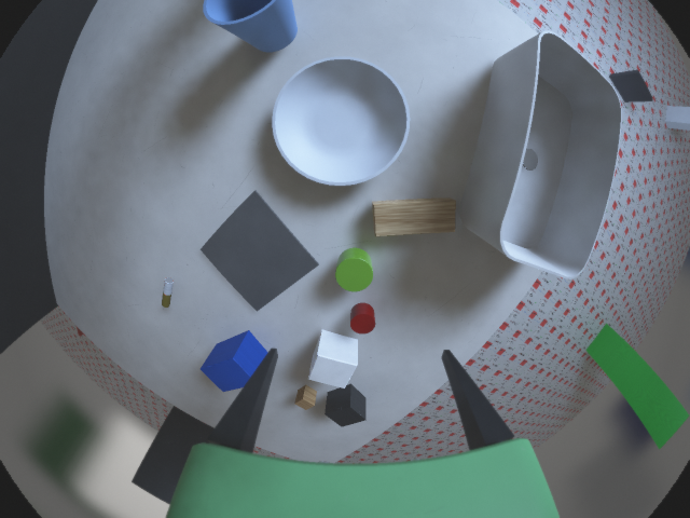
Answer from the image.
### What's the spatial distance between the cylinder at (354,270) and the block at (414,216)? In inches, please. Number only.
3.2

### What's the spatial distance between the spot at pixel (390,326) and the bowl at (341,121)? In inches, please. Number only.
9.8

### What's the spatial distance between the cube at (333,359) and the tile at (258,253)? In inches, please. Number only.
6.0

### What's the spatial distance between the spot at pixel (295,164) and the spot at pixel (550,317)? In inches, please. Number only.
78.9

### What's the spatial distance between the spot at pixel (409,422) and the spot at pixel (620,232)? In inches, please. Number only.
95.0

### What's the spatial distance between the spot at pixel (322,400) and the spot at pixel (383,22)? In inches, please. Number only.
21.2

